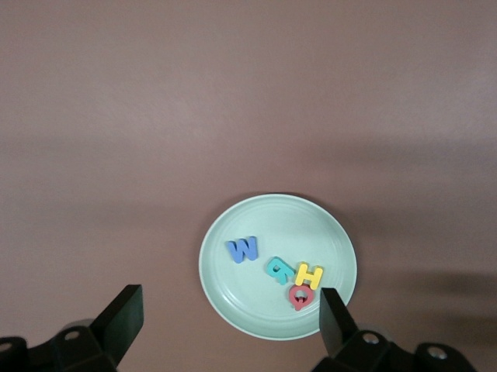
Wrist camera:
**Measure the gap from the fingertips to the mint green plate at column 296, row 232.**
9.4 in

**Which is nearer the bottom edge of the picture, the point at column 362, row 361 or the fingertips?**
the point at column 362, row 361

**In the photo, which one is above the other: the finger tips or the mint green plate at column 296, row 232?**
the mint green plate at column 296, row 232

